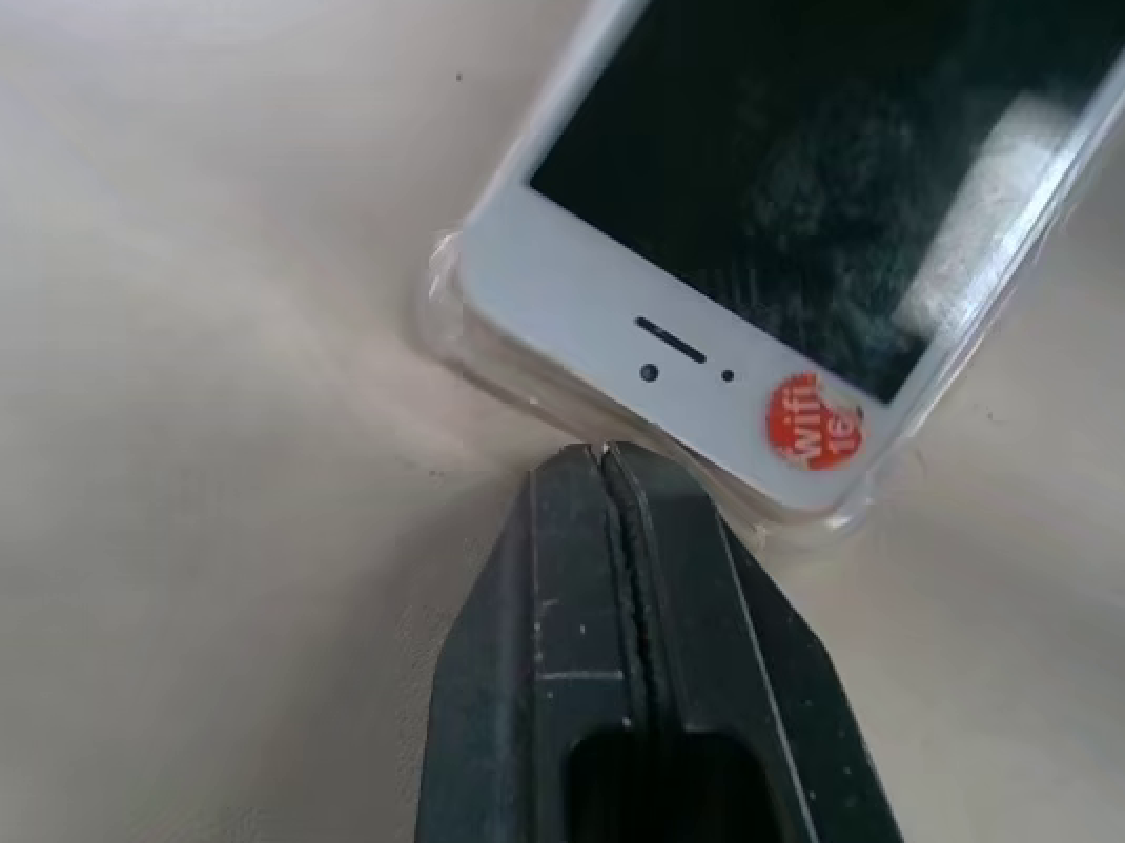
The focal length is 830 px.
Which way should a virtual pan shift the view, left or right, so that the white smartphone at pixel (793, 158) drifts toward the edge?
Left.
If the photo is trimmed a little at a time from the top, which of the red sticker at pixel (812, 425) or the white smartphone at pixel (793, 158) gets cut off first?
The white smartphone.
